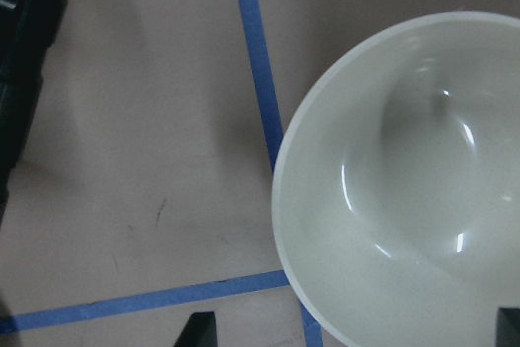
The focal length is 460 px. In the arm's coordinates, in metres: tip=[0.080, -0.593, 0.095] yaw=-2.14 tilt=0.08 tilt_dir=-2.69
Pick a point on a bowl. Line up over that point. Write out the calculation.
Bowl: at (449, 193)
Spot straight below the gripper: (333, 247)
Error right in the image ≈ 0.067 m
Error up in the image ≈ 0.020 m
Image right, in the arm's axes = (cos(yaw), sin(yaw)) = (cos(-2.14), sin(-2.14)) = (-0.539, -0.842)
Image up, in the arm's axes = (-sin(yaw), cos(yaw)) = (0.842, -0.539)
Move = error right * image right + error up * image up = 0.067 * (-0.539, -0.842) + 0.020 * (0.842, -0.539) = (-0.019, -0.067) m
Target = tip + move = (0.080, -0.593) + (-0.019, -0.067) = (0.061, -0.660) m
Length of the move = sqrt((-0.019)^2 + (-0.067)^2) = 0.070 m
Already lined up (within 0.02 m)? 0.070 >= 0.02, so no
